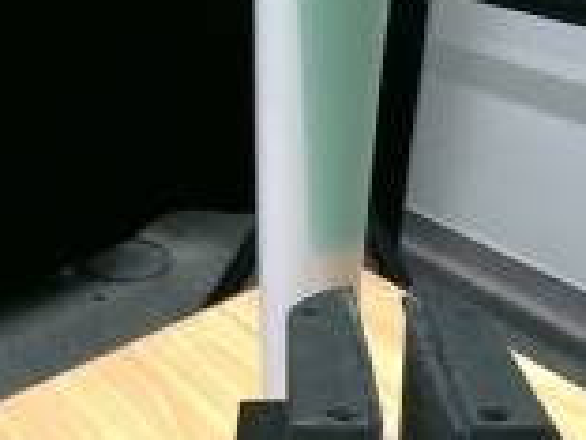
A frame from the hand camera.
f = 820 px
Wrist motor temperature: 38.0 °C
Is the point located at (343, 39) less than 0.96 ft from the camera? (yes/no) yes
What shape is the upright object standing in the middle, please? Tall, narrow and roughly cylindrical.
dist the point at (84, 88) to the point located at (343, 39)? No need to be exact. 5 ft
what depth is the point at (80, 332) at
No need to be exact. 5 ft
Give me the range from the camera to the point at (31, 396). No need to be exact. 2 ft
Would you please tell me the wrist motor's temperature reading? The wrist motor temperature reads 38.0 °C.
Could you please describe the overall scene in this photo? Two dark gripper fingers reach over a light wood-grain surface, close to an upright white and translucent green object. Behind them are a large black area, a grey floor with a thin dark cable on it, and a pale wall on the right.
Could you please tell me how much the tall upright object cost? Sorry, the photo can't tell me that.
